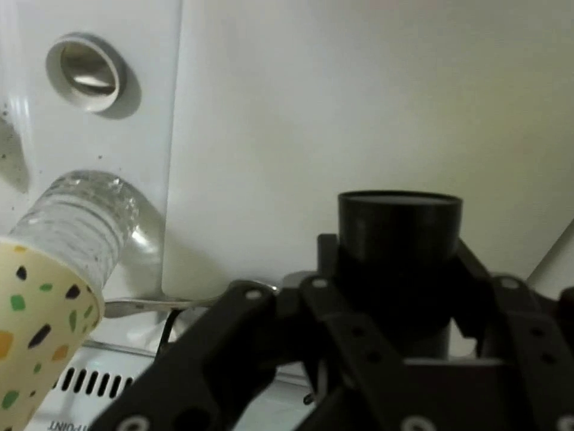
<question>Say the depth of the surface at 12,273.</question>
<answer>229 mm</answer>
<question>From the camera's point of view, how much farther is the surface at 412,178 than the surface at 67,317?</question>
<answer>54 mm</answer>
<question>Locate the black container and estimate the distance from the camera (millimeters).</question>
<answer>399,225, 131 mm</answer>
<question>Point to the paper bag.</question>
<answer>no paper bag visible</answer>
